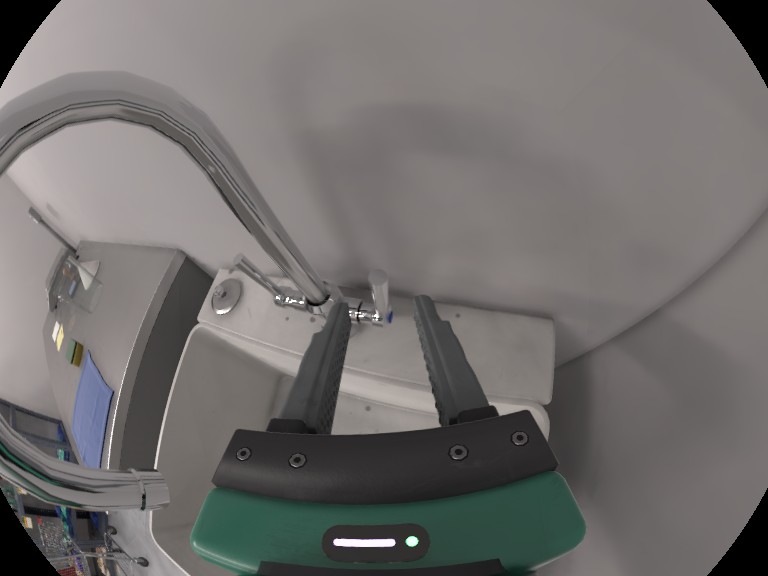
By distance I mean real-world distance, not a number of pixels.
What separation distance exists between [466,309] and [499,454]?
28.1 cm

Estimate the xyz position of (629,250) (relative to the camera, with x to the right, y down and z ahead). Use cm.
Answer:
(21.4, -3.3, 15.4)

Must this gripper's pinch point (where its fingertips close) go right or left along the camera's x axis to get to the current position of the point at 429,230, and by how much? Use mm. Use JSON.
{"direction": "right", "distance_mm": 41}

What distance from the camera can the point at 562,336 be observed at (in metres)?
0.343

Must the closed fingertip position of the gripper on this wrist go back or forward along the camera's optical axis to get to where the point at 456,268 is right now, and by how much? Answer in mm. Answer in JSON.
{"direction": "forward", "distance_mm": 92}

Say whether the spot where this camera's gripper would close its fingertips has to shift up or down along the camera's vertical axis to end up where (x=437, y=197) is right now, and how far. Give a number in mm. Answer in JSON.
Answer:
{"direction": "up", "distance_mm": 82}

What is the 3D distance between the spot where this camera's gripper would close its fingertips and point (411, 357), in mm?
151

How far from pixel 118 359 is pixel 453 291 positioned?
62.5 centimetres

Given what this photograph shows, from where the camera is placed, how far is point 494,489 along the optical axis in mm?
38

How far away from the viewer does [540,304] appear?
27.7 centimetres

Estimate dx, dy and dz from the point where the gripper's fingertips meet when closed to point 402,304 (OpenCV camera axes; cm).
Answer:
(2.5, 0.6, 16.5)

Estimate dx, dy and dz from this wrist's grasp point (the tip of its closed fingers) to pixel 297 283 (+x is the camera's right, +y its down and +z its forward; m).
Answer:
(-0.075, -0.019, 0.053)

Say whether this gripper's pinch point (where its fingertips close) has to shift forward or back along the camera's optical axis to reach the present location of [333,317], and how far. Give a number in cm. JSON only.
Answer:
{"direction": "back", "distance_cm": 2.3}

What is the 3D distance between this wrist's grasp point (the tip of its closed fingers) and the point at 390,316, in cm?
10.0

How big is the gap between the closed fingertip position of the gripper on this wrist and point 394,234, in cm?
9.4

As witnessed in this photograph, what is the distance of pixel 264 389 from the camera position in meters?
0.564

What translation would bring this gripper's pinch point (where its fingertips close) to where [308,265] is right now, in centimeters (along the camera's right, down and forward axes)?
(-6.3, -3.4, 5.0)

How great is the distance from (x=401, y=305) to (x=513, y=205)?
0.198 m

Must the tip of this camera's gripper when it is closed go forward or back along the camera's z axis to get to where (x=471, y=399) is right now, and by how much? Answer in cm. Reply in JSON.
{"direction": "back", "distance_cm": 9.2}

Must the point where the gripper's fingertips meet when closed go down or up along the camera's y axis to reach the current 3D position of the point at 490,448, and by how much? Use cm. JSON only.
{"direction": "down", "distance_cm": 2.1}
